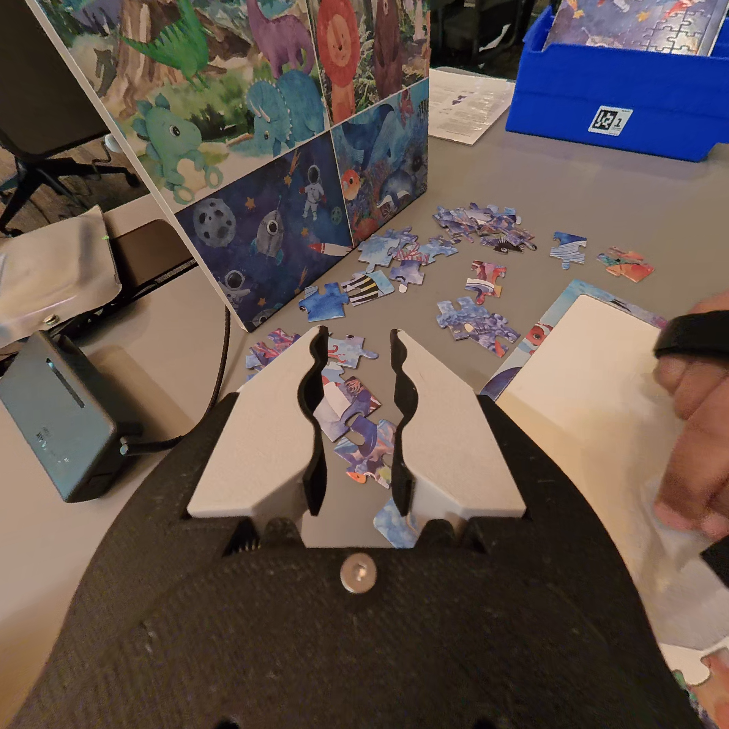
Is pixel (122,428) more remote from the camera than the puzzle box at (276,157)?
no

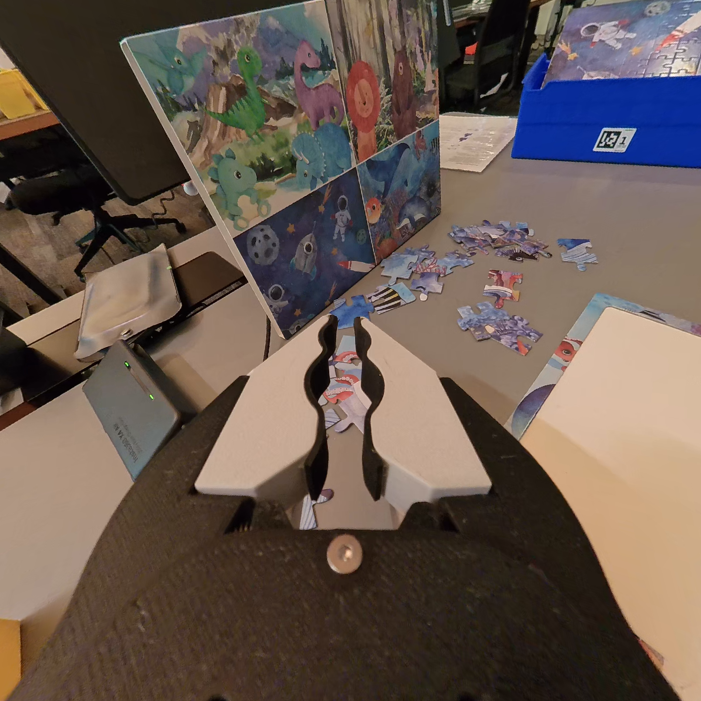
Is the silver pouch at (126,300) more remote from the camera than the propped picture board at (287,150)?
yes

